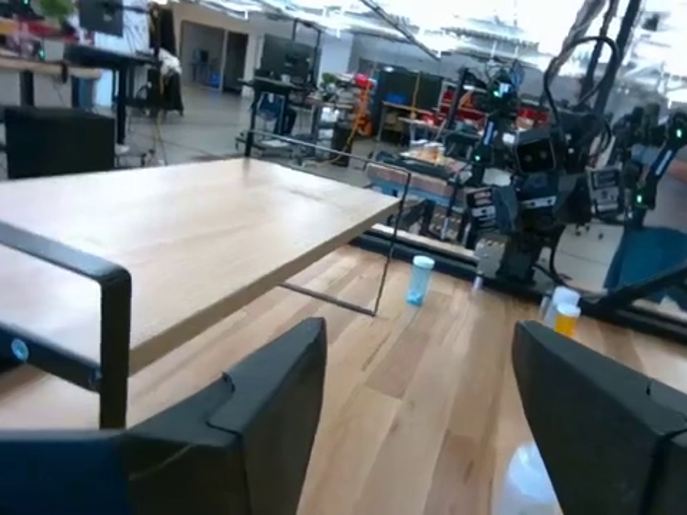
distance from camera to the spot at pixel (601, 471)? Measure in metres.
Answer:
0.069 m or so.
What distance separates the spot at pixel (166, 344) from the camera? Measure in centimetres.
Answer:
Close to 18.8 cm.
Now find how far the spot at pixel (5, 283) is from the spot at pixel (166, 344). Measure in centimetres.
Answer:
7.3 cm
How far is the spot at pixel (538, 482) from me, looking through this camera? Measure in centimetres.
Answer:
It's 26.4 cm away.
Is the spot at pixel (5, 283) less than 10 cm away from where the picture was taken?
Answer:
nope
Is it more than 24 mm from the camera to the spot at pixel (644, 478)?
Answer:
yep
